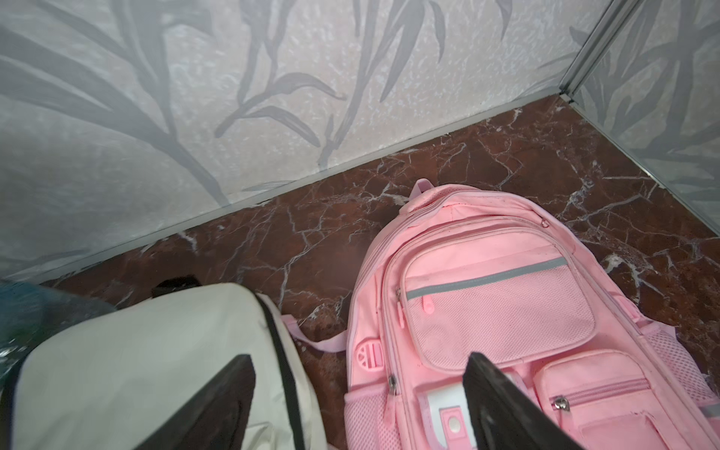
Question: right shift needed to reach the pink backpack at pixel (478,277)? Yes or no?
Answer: yes

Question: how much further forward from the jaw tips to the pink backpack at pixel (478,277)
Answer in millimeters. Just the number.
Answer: 209

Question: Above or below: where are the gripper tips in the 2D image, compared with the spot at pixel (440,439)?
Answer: above

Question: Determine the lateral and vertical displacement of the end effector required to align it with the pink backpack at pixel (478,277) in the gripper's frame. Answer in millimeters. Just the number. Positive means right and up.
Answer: [161, -124]

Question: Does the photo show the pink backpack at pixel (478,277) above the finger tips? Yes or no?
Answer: yes

